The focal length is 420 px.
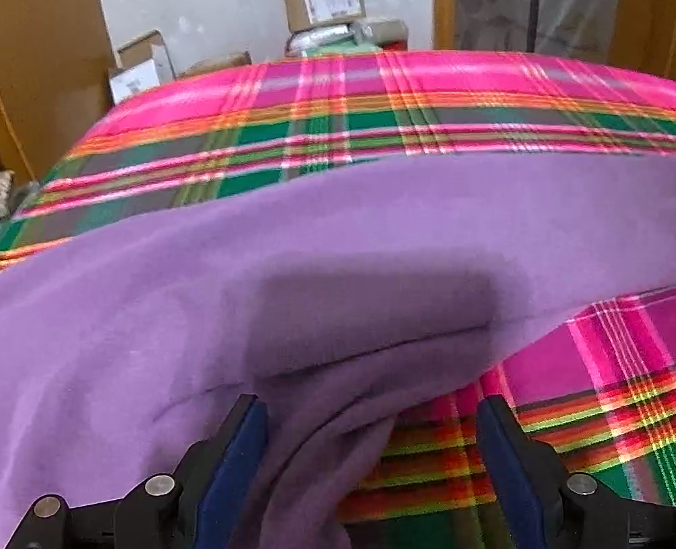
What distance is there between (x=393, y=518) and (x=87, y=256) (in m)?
0.173

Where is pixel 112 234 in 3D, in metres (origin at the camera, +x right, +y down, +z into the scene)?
(-0.113, -0.021, 0.185)

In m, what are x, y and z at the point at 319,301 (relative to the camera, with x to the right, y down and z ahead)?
(-0.006, 0.009, 0.142)

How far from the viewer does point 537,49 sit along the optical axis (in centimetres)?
131.0

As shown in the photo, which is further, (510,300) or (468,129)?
(468,129)

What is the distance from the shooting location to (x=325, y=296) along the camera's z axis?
14.3 centimetres

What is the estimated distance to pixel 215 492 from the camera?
0.074 m

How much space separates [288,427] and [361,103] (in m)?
0.266

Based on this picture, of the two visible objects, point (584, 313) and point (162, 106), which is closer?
point (584, 313)

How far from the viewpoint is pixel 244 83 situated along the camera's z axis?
0.374 meters

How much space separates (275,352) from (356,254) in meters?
0.048

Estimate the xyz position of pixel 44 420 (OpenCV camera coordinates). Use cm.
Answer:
(-11.3, 5.3, 12.1)

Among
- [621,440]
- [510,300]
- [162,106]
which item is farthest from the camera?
[162,106]

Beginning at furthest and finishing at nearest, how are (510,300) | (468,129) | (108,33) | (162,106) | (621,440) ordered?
(108,33) → (162,106) → (468,129) → (510,300) → (621,440)

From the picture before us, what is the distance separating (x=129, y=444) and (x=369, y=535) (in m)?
0.085

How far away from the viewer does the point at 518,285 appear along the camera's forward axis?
149 millimetres

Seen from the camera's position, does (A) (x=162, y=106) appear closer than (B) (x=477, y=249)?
No

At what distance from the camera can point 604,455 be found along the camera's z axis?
10.9cm

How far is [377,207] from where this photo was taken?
0.551ft

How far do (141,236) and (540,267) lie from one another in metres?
0.174

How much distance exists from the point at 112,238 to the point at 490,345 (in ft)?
0.578

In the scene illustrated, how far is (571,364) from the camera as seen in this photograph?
0.136 meters

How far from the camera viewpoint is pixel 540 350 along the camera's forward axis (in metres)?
0.142
